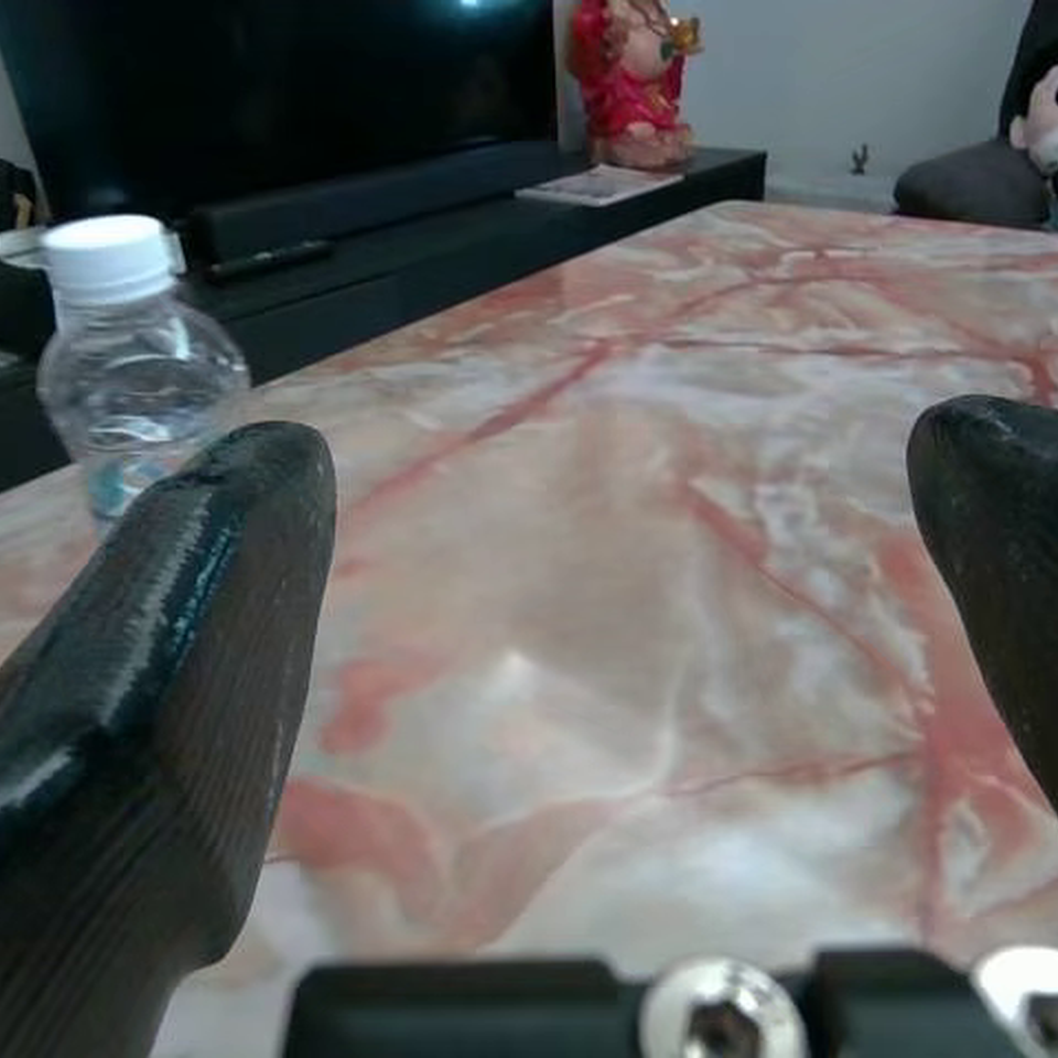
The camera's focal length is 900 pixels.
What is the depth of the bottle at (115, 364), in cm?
22.3
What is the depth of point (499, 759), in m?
0.241
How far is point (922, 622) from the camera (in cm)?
28.1
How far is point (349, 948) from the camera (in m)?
0.196
